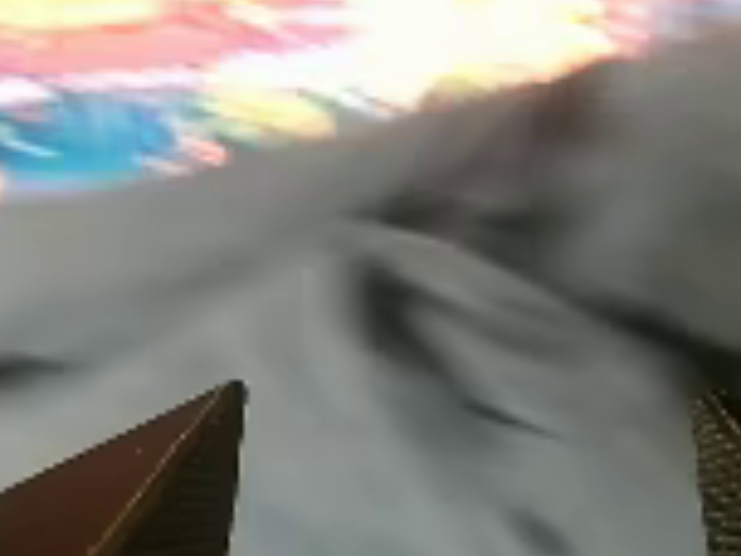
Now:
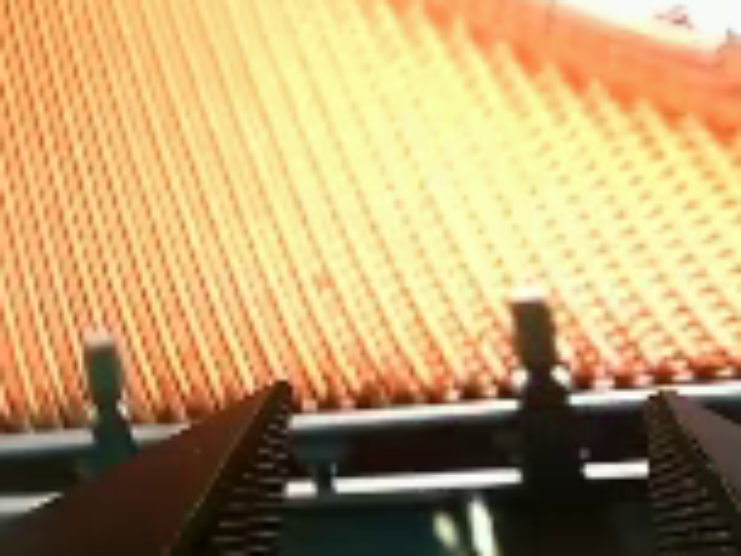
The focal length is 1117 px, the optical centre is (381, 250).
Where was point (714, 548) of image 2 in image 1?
on the gripper
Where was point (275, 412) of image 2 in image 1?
on the gripper
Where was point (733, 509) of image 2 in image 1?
on the gripper
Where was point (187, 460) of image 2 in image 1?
on the gripper
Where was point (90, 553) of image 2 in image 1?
on the gripper
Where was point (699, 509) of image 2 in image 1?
on the gripper
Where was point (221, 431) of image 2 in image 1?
on the gripper
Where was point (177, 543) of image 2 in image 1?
on the gripper
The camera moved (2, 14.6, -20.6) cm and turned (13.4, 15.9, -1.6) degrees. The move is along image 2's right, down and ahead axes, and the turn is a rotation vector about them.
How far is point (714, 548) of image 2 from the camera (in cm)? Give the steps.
Match in image 1: it moves with the camera, so can't triangulate
Estimated depth: about 13.7 cm
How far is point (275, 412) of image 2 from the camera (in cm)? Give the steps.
Match in image 1: it moves with the camera, so can't triangulate
Estimated depth: about 15.8 cm
